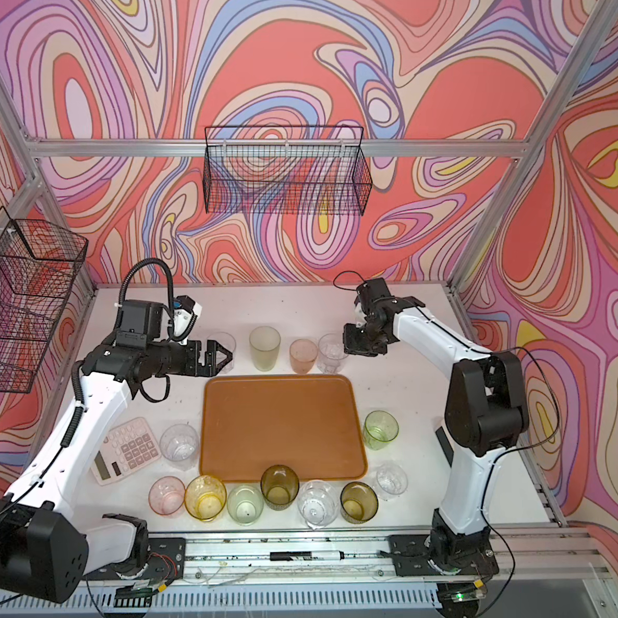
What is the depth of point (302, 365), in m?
1.016
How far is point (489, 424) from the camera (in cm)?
54.1
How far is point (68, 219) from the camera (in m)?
1.064
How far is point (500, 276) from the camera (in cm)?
104.7
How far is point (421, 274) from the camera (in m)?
1.264
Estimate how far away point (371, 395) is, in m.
0.987
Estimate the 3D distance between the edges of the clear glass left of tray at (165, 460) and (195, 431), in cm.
9.7
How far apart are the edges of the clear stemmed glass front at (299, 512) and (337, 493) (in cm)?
10.3
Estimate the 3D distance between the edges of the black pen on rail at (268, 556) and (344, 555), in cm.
14.9
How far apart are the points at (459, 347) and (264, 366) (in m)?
0.520
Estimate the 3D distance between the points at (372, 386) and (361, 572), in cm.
41.9
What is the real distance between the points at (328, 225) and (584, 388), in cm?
70.4
